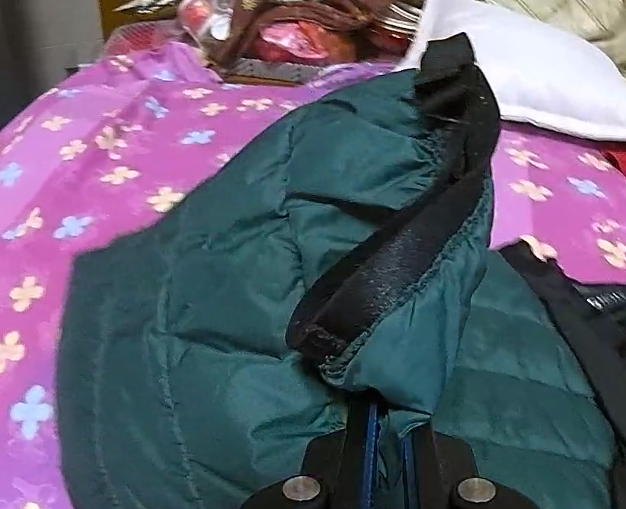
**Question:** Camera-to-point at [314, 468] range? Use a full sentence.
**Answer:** The camera is separated from the point at [314, 468] by 8.6 centimetres.

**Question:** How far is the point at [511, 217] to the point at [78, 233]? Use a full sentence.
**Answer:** Taking depth into account, the point at [511, 217] and the point at [78, 233] are 43.0 centimetres apart.

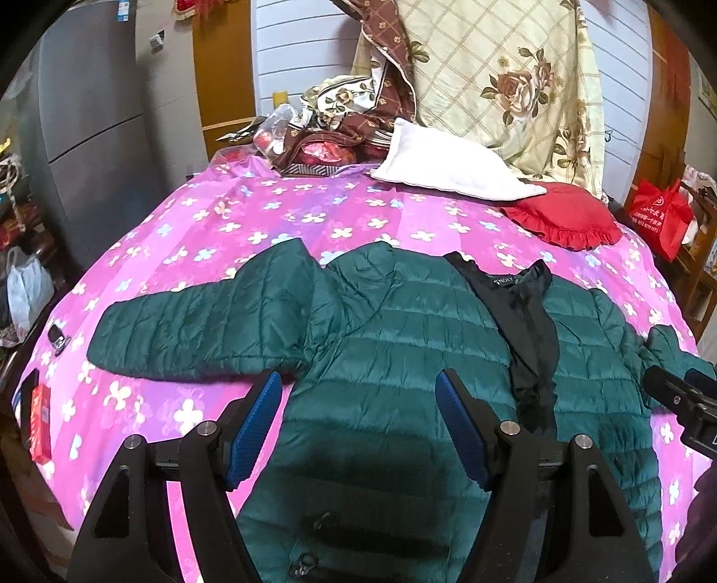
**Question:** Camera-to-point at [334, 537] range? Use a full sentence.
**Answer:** The camera is separated from the point at [334, 537] by 14.7 centimetres.

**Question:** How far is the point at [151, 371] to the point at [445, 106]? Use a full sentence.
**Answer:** Taking depth into account, the point at [151, 371] and the point at [445, 106] are 106.4 centimetres apart.

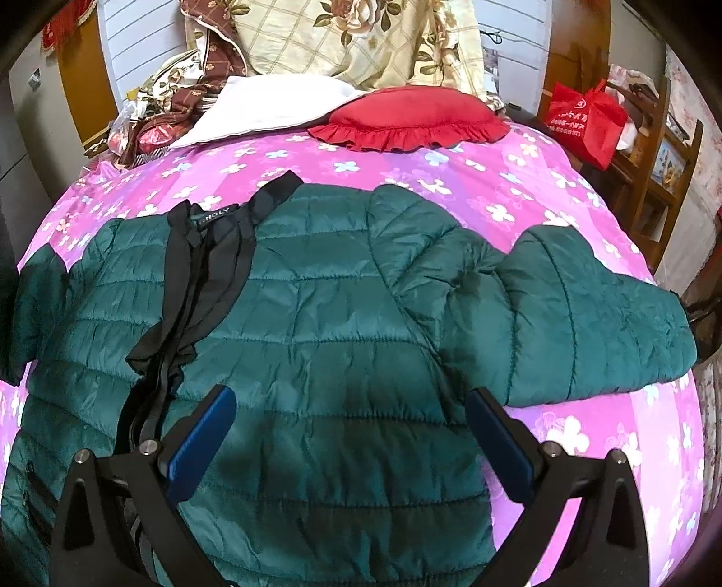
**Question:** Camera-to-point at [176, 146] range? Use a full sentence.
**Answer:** The camera is separated from the point at [176, 146] by 44.2 centimetres.

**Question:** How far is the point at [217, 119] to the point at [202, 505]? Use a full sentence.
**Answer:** Taking depth into account, the point at [217, 119] and the point at [202, 505] are 66.1 centimetres apart.

